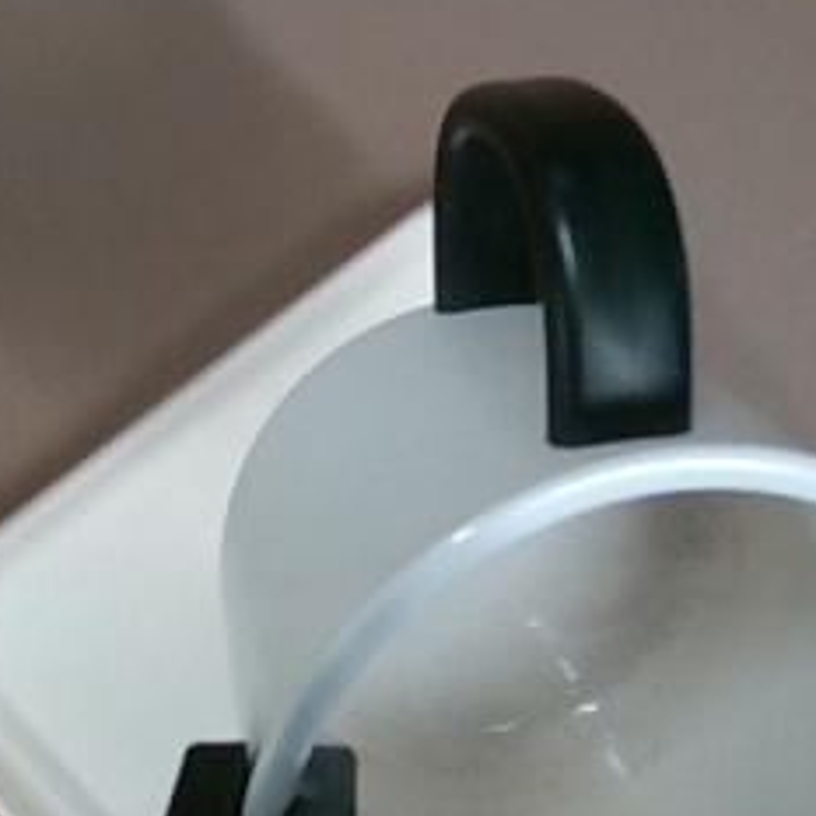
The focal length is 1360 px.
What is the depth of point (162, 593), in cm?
37.0
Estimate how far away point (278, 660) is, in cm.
14.8
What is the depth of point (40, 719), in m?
0.376
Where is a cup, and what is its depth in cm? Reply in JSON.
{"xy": [670, 681], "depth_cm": 21.5}
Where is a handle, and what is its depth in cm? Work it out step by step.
Pixel: (555, 204)
Edges: (562, 78), (562, 446)
Size in the image = 446 - 78 = 368 px
Physical size: about 4.1 cm
Depth = focal length * physical size / size in the image = 1360 * 4.1 / 368 = 15.2 cm
